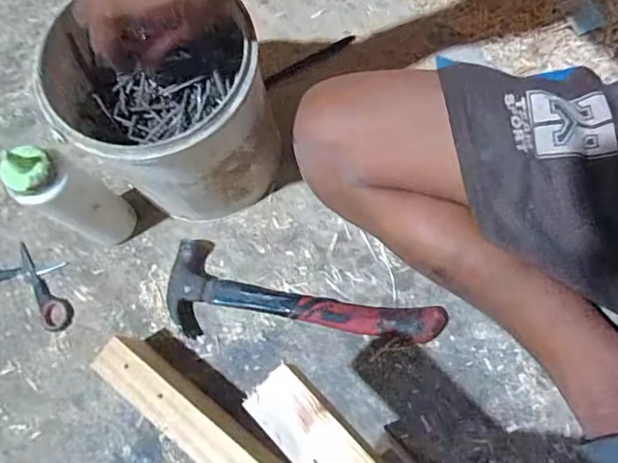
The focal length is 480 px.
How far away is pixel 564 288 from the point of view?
42.5 centimetres

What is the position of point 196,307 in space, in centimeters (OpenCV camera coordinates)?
(-12.1, 8.2, 53.2)

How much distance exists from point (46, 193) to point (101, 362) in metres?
0.161

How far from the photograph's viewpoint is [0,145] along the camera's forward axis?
608mm

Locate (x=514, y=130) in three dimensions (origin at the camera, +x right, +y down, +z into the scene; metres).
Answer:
(0.177, -0.087, 0.407)

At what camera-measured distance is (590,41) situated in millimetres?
585

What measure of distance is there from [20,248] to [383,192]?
41.6 cm

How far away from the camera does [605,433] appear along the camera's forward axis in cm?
40.5

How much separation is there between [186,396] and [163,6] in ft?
1.075

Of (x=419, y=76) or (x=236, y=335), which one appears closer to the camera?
(x=419, y=76)

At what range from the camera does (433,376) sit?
1.593 ft

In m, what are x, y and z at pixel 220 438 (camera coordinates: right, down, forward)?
(-0.078, 0.183, 0.431)

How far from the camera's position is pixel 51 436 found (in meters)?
0.507

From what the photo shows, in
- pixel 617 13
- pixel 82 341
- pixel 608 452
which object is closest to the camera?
pixel 608 452

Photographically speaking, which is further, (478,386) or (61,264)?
(61,264)

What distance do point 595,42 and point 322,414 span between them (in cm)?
56.9

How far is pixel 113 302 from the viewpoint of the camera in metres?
0.542

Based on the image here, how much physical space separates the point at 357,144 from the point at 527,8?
36.5cm

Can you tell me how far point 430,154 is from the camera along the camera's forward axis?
427mm

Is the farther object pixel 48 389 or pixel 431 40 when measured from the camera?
pixel 431 40

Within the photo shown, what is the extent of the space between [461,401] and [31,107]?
61.3 centimetres

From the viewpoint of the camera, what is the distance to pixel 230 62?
0.449 meters

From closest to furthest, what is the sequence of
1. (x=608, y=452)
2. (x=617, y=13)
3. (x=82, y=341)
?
(x=608, y=452) → (x=82, y=341) → (x=617, y=13)
